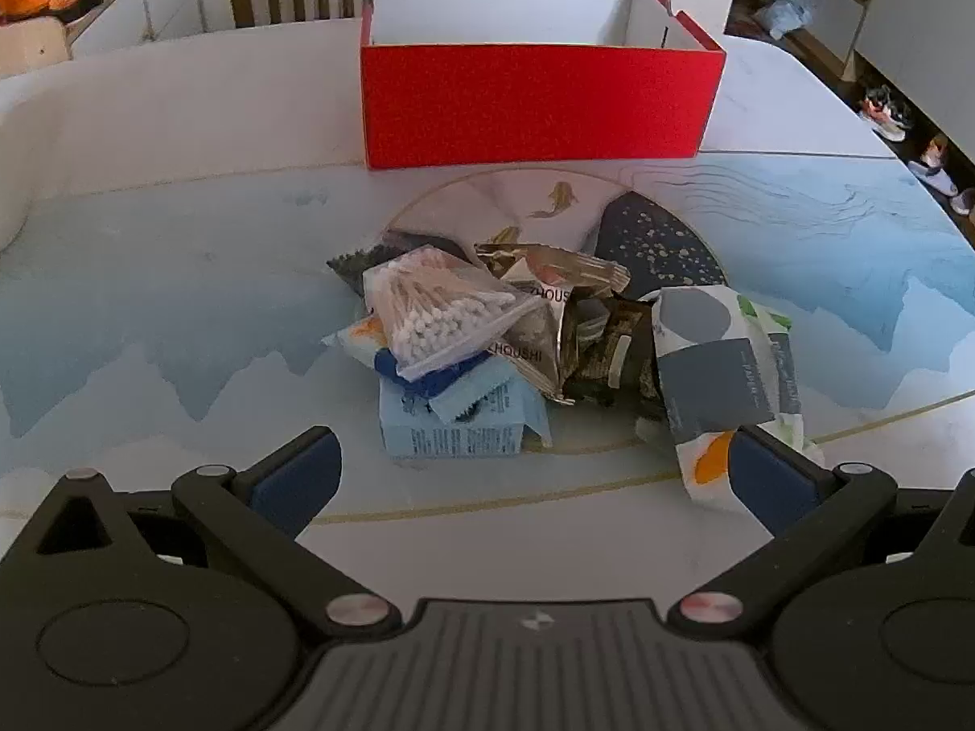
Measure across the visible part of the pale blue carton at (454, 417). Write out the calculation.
Real size ≈ 8.6 cm
Endpoints: (380, 420), (546, 414)
Size in pixels = √((546 − 380)² + (420 − 414)²) = 166 px
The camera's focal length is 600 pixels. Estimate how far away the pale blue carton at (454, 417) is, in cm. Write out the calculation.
Depth = focal length × real size / size in pixels = 600 × 8.6 / 166 = 31.1 cm
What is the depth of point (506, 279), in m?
0.332
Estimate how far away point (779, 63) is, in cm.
71.0
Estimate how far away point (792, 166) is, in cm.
53.7
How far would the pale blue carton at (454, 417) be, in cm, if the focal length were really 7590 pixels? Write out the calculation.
Depth = focal length × real size / size in pixels = 7590 × 8.6 / 166 = 393.2 cm
